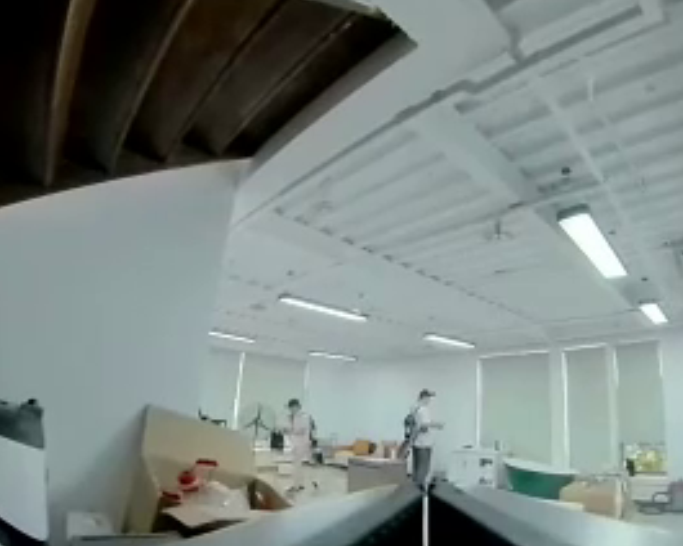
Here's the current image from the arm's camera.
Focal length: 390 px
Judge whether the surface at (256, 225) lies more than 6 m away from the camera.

No.

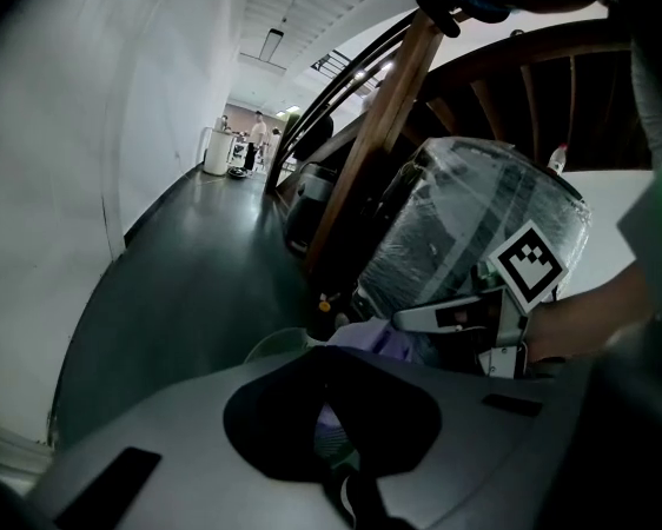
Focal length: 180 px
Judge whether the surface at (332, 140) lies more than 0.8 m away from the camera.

Yes.

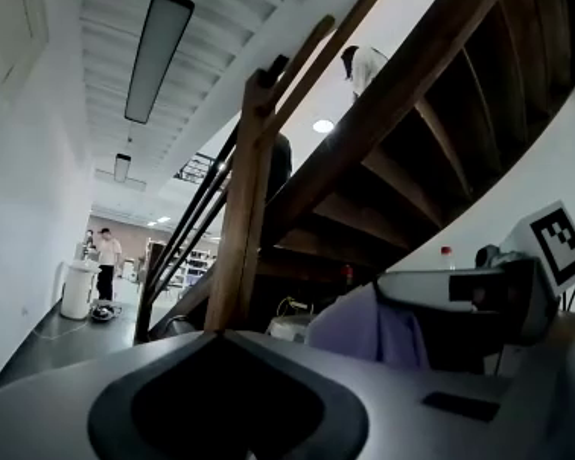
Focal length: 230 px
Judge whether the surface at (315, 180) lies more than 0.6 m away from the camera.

Yes.

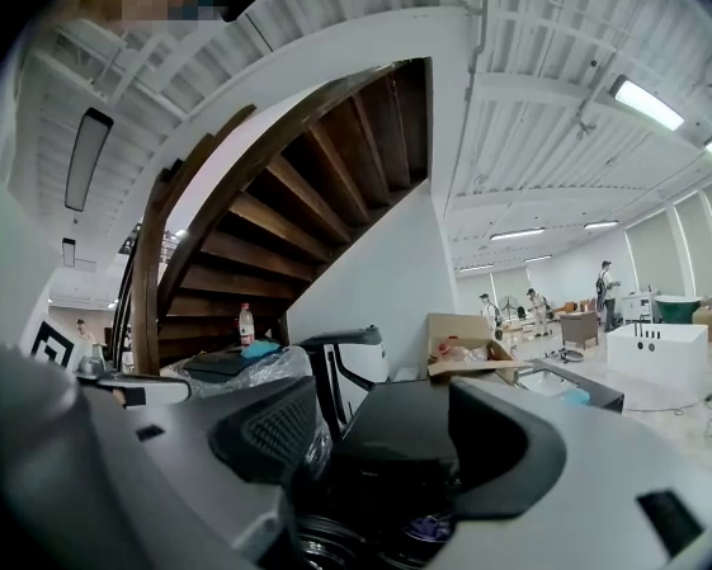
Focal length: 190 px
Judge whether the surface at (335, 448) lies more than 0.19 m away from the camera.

Yes.

